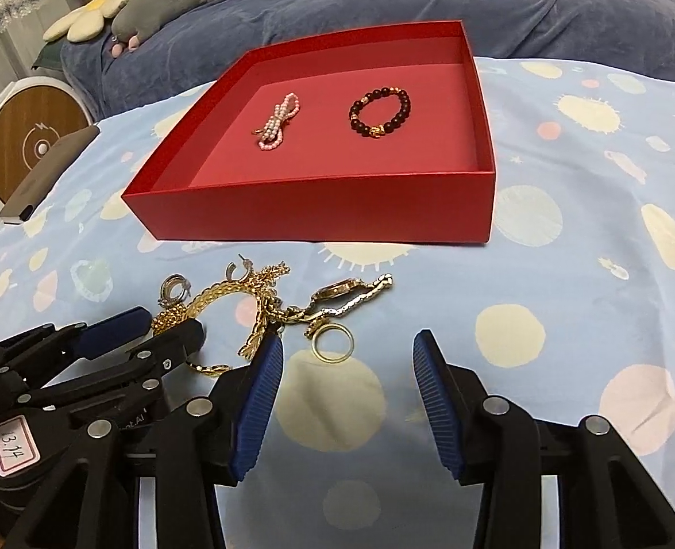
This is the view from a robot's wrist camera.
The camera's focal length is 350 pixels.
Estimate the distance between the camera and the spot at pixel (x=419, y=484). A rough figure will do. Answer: Close to 5 in.
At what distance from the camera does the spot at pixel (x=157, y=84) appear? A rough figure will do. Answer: I'd say 34 in.
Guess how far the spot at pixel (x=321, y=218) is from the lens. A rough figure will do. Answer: Somewhere near 7 in.
